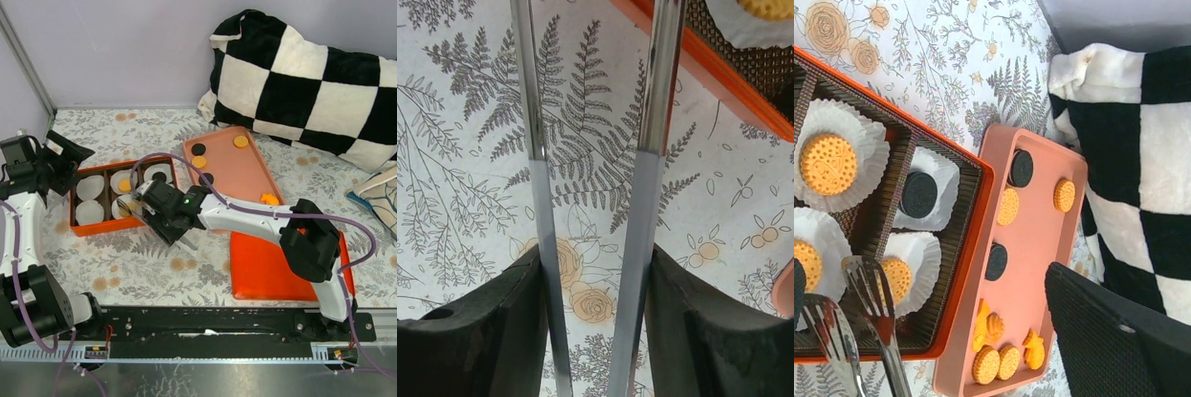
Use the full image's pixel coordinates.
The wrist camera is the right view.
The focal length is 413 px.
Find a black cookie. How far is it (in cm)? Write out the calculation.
Position in the image: (917, 193)
Endpoints: (914, 217), (925, 173)
Apparent span = sqrt((925 - 914)**2 + (217 - 173)**2) = 45 px
Physical span ~ 4.4 cm
Depth = focal length * physical span / apparent span = 413 * 4.4 / 45 = 40.4 cm
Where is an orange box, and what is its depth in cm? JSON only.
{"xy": [964, 259], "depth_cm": 41.6}
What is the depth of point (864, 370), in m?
0.412
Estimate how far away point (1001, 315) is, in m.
0.552
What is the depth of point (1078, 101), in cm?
56.3
